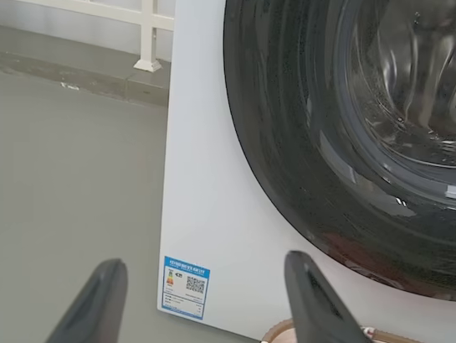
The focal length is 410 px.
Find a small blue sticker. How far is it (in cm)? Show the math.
Position in the image: (186, 278)
Edge pixels: (163, 284), (206, 292)
Apparent size = sqrt((206 - 163)**2 + (292 - 284)**2) = 44 px
Physical size ~ 5.5 cm
Depth = focal length * physical size / apparent size = 410 * 5.5 / 44 = 51.2 cm
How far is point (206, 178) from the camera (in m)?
0.43
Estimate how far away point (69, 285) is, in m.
0.59
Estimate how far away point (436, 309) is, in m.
0.49
